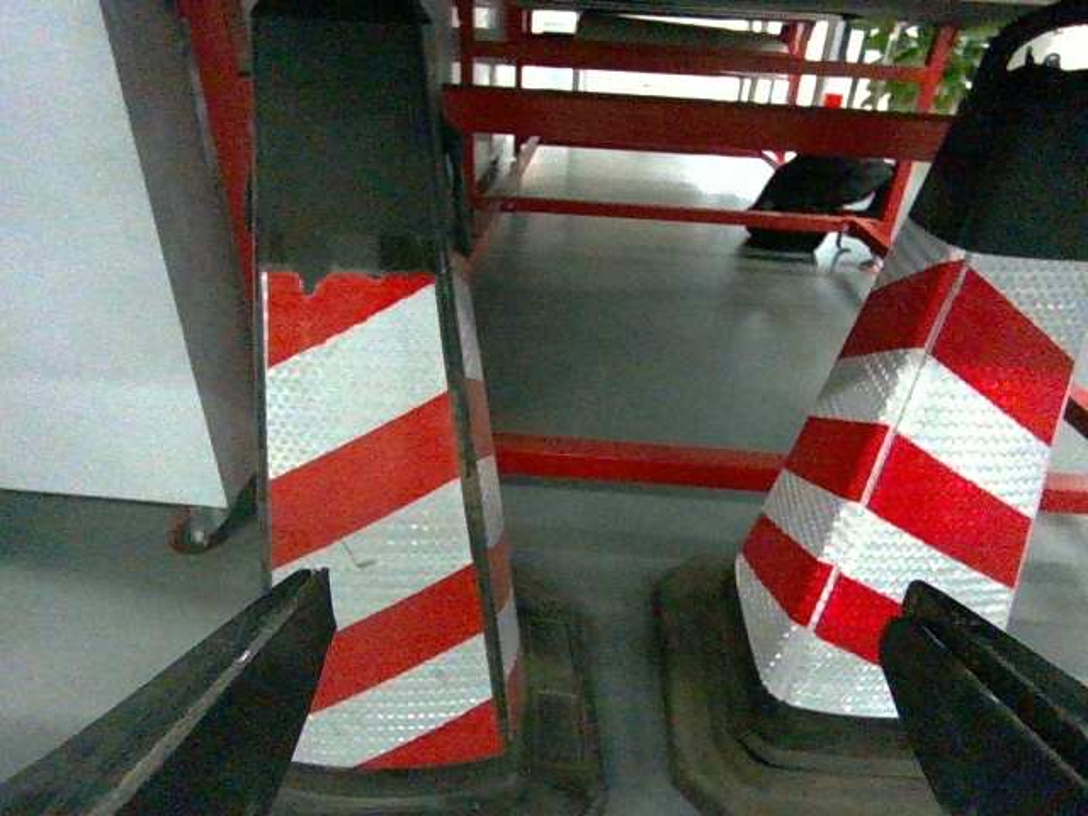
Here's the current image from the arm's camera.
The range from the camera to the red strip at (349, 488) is 43 cm.
